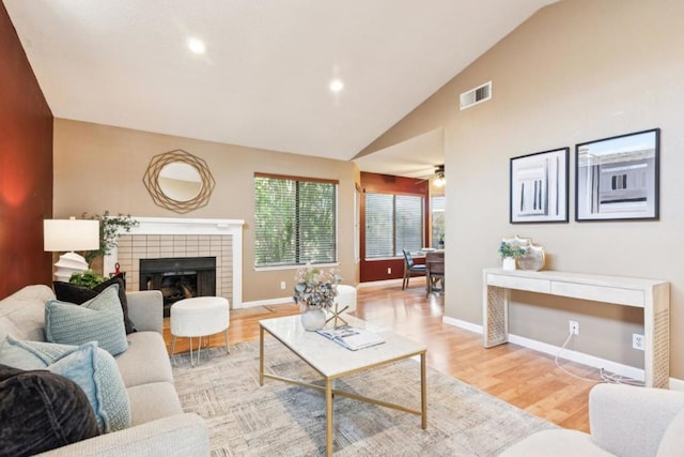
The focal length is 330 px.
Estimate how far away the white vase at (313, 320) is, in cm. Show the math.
Edges: (300, 319), (326, 319)
Actual size: about 17.3 cm
Size in pixels = 326 - 300 = 26 px
Depth = focal length * actual size / size in pixels = 330 * 17.3 / 26 = 219.6 cm
